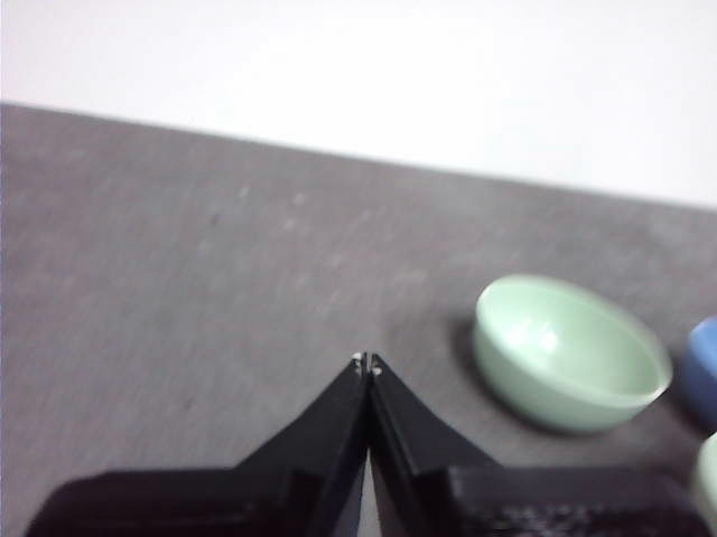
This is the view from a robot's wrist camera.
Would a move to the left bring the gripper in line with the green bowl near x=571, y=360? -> nope
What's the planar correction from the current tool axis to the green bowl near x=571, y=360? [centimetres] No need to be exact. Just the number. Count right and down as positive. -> 17, 14
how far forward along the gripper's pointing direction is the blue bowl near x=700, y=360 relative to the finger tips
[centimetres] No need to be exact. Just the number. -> 23
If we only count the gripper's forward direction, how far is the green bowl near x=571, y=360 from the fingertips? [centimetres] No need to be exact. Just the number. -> 25
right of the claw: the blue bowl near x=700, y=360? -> yep
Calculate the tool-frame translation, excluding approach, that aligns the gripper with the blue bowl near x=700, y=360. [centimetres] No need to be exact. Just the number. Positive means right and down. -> 26, 13
